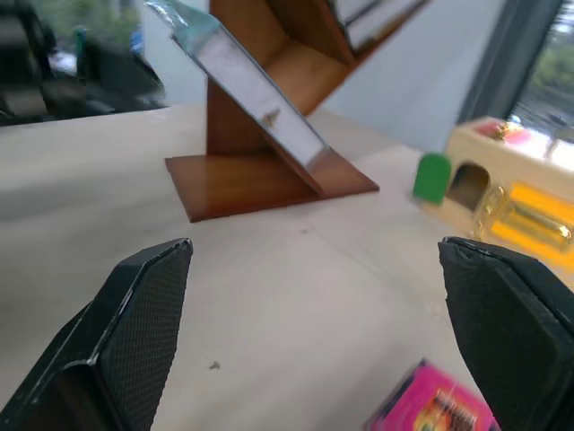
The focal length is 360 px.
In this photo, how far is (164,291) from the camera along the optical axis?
8.2 cm

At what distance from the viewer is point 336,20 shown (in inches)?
14.48

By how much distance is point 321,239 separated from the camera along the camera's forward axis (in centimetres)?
43.2

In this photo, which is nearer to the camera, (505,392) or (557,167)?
(505,392)

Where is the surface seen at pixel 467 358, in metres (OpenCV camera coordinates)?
(0.044, 0.034, 0.084)

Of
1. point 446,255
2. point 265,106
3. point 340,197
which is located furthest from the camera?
point 340,197

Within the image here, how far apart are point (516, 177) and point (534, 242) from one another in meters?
0.08

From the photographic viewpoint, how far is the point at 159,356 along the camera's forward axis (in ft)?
0.25

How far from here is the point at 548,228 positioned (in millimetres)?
399

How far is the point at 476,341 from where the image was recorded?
8.0 centimetres

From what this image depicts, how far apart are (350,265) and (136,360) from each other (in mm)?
346

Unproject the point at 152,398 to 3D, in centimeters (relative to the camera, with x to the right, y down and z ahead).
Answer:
(-2.7, 3.7, 7.2)

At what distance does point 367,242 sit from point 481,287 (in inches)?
14.28

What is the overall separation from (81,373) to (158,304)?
22 millimetres

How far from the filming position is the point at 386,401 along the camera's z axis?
0.865 feet

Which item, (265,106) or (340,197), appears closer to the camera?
(265,106)

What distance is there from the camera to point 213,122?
1.664 ft

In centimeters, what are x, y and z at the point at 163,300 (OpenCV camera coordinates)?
(-2.7, 1.9, 8.1)

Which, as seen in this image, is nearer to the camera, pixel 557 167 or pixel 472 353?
pixel 472 353

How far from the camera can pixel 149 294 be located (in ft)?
0.24

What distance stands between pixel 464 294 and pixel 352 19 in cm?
36.8

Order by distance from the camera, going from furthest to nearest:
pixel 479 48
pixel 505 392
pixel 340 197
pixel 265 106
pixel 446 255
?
pixel 479 48, pixel 340 197, pixel 265 106, pixel 446 255, pixel 505 392
